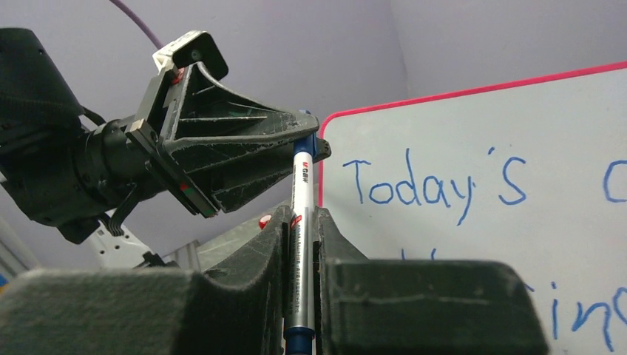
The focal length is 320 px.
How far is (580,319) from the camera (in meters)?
0.25

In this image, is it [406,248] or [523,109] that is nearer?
[523,109]

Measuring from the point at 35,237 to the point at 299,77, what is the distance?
667 mm

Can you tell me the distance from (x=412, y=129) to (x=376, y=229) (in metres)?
0.11

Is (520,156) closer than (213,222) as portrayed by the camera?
Yes

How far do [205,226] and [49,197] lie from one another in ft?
1.96

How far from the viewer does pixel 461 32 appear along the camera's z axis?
0.71m

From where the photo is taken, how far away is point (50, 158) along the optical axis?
20.8 cm

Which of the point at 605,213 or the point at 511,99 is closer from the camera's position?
the point at 605,213

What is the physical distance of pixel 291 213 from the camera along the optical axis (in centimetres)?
14.1

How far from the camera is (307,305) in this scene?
10.9 cm

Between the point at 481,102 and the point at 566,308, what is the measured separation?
187mm

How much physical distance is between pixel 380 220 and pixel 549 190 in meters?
0.15

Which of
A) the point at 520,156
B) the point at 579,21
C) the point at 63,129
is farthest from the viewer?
the point at 579,21

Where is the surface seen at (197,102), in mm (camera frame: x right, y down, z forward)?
(-82, -49, 214)

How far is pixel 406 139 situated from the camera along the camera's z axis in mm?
339

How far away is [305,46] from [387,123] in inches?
20.36

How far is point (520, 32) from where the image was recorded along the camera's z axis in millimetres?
600

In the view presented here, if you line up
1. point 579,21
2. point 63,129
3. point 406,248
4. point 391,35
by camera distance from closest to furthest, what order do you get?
point 63,129 → point 406,248 → point 579,21 → point 391,35

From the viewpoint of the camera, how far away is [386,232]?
0.34 meters

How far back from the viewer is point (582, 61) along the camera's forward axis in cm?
53.2

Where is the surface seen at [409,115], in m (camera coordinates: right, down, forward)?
(0.096, -0.065, 0.340)

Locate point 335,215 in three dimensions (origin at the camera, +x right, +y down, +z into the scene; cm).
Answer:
(1.9, 4.6, 37.7)
